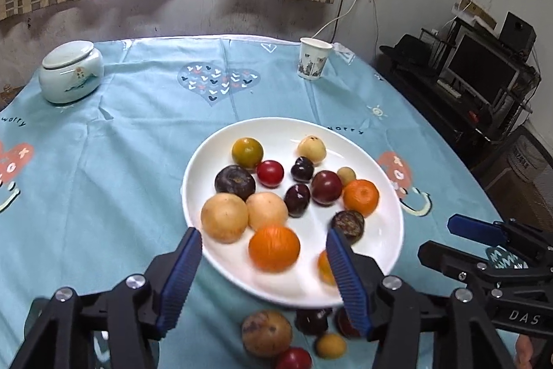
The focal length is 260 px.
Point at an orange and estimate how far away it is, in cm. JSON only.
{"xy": [273, 244], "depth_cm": 21.7}
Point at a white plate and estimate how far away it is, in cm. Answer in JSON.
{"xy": [299, 286], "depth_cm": 22.8}
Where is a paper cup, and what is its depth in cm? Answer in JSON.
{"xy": [315, 51], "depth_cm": 50.8}
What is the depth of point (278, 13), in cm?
105.2
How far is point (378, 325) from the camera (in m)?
0.061
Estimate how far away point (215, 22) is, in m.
1.014
